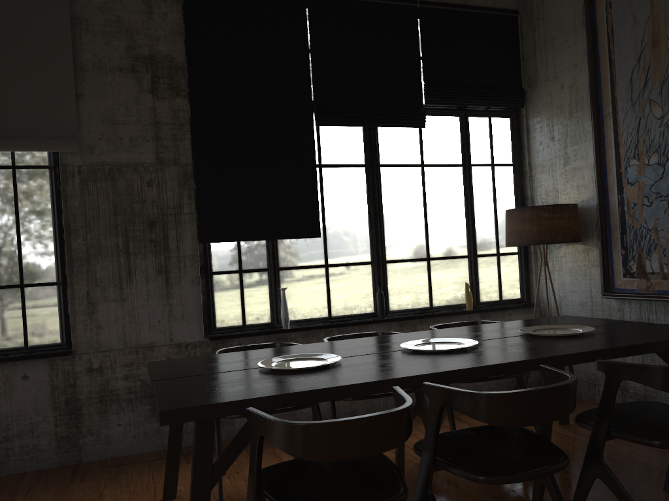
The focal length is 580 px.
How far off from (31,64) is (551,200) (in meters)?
5.33

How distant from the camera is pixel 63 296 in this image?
16.8 feet

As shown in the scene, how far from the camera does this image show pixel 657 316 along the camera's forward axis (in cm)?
525

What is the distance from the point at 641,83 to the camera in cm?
518

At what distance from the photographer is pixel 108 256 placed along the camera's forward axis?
519 cm

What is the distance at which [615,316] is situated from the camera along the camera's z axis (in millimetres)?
5711

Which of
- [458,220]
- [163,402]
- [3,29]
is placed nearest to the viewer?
[163,402]

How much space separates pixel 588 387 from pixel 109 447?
4.80 metres

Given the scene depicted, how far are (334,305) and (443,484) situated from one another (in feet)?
7.73

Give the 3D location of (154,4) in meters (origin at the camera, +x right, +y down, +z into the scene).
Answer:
(-1.66, -2.45, 5.35)

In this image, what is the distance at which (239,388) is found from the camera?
302 cm

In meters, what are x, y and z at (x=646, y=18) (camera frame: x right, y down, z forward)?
(2.74, -2.21, 5.09)

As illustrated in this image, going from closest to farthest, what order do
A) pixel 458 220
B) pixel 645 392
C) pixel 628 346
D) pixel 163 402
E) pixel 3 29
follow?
pixel 163 402, pixel 628 346, pixel 3 29, pixel 645 392, pixel 458 220

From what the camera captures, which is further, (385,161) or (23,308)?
(385,161)

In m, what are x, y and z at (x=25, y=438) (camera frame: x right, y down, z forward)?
(-2.64, 1.45, 4.96)

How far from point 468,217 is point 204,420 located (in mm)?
4525

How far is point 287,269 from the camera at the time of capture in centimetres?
585

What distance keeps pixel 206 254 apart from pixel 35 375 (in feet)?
5.93

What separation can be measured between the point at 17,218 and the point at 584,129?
18.0 feet

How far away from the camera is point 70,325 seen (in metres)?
5.15

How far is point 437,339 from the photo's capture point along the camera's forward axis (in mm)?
4189

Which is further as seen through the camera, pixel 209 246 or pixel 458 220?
pixel 458 220

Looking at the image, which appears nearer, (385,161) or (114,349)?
(114,349)
